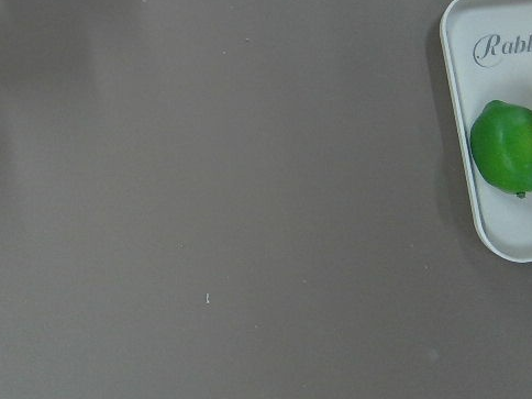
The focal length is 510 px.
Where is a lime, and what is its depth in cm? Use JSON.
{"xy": [509, 147], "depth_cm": 37.0}
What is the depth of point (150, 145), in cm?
40.2
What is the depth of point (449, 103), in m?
0.419
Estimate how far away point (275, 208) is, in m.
0.401
